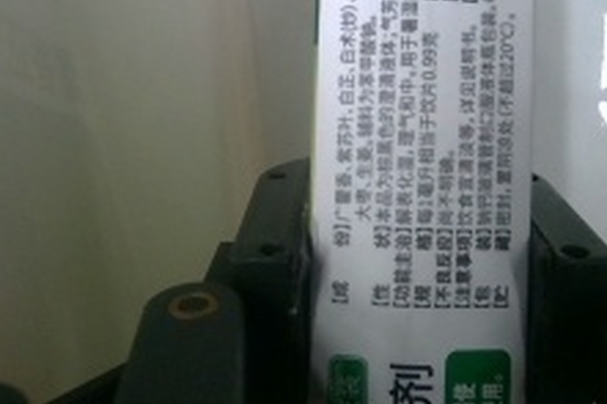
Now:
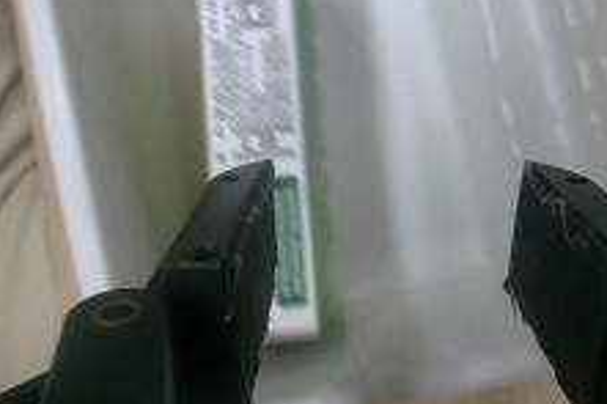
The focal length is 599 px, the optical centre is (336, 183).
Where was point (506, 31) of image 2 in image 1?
out of view
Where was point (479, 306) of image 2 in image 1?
out of view
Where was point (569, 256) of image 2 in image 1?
on the gripper
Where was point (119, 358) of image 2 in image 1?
on the gripper
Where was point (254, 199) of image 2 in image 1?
on the gripper
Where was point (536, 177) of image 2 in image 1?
on the gripper
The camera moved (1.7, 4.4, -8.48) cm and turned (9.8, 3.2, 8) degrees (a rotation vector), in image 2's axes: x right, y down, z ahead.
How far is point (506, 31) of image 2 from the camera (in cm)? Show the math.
Match in image 1: out of view, so can't triangulate
Estimated depth ≈ 27.0 cm
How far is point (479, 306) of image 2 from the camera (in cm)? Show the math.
Match in image 1: out of view, so can't triangulate
Estimated depth ≈ 26.1 cm
